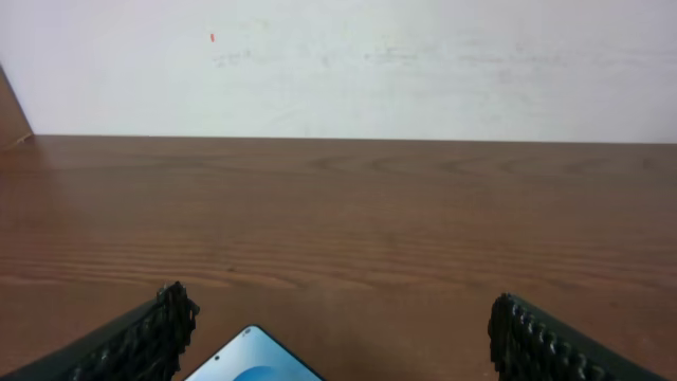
camera depth of the white wall at (339, 64)	55.6 cm
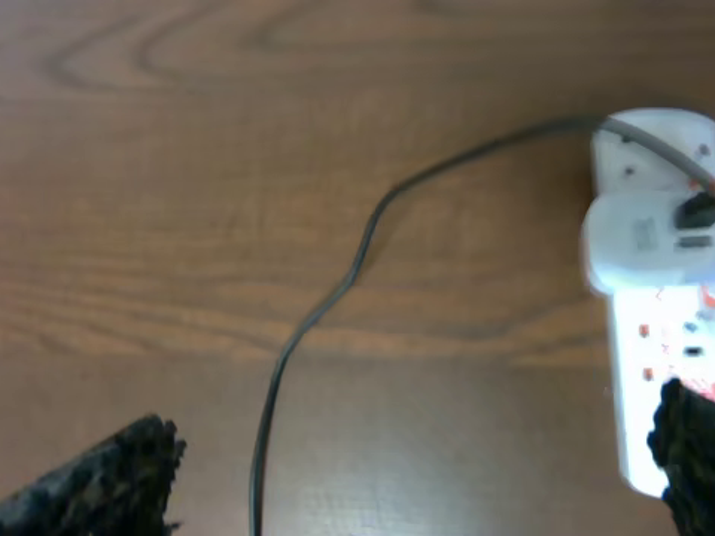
camera depth of the spot at (405, 79)	33.8 cm
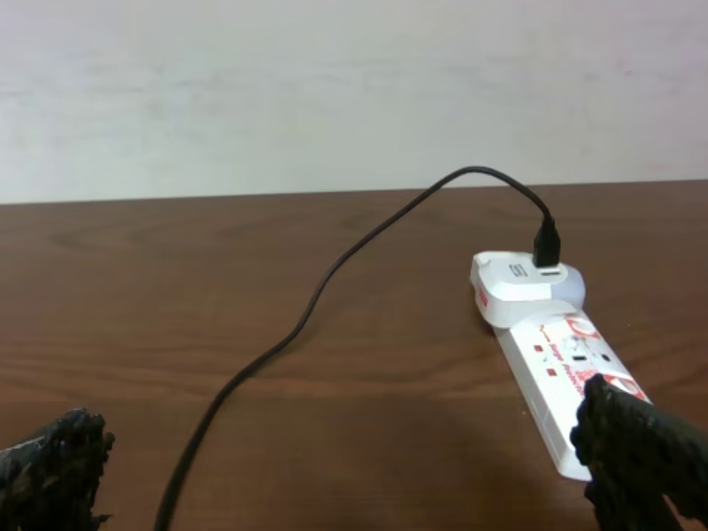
camera depth of the spot at (602, 292)	42.3 cm
